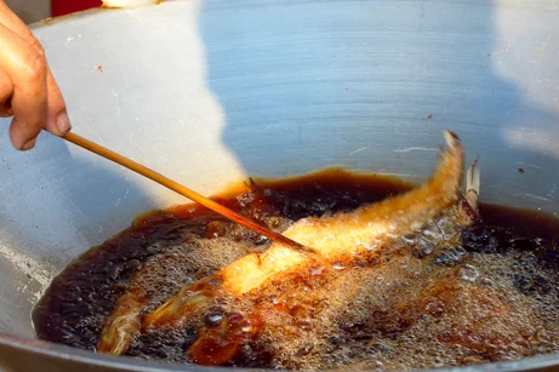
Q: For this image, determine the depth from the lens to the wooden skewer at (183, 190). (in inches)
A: ~39.9 in
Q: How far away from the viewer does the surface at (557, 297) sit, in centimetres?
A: ~105.2 cm
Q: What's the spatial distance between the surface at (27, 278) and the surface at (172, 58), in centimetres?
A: ~27.0 cm
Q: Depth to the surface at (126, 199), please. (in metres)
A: ~1.170 m
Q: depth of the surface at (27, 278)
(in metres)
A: ~1.073 m
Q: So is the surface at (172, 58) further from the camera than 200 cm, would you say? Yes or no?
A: no
